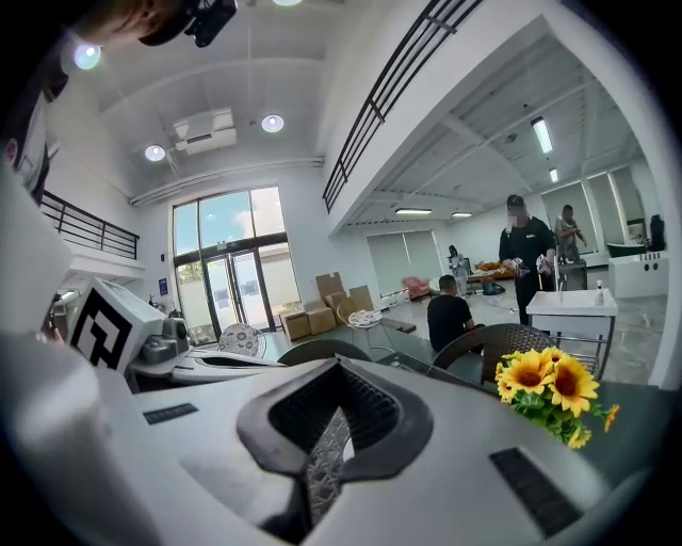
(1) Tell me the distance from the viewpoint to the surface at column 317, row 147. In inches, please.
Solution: Somewhere near 145.6in.
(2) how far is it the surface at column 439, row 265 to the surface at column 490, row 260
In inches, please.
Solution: I'd say 73.0in.
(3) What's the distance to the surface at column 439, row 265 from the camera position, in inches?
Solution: Estimated at 221.7in.
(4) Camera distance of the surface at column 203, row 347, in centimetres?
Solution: 339.3cm.
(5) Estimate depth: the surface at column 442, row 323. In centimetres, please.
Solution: I'd say 134.2cm.
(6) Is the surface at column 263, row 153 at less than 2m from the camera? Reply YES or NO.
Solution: NO.
